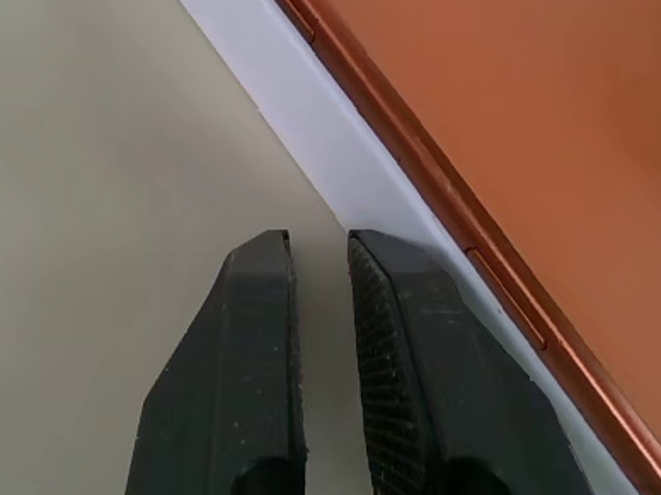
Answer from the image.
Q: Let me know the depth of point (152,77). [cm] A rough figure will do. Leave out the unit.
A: 10
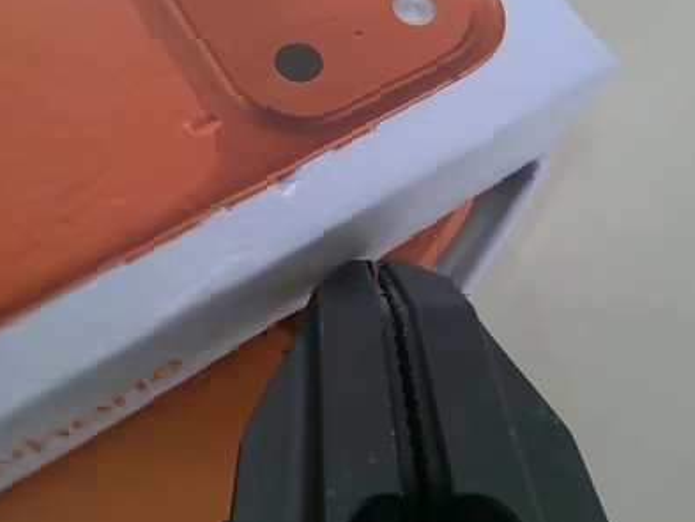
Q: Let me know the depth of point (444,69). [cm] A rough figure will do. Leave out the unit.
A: 10
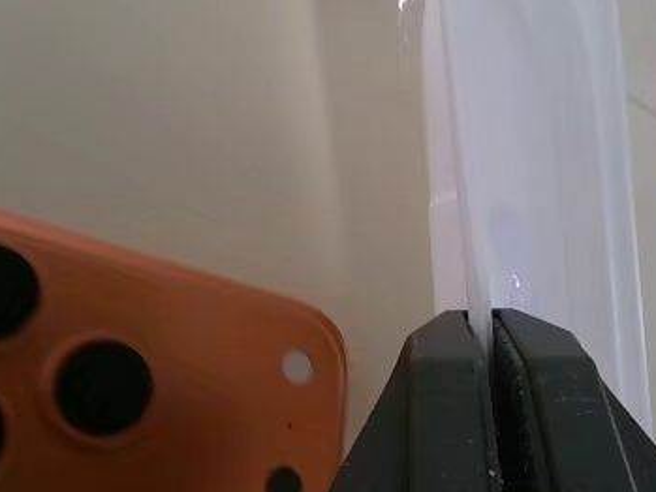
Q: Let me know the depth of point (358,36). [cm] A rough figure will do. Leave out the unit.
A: 18
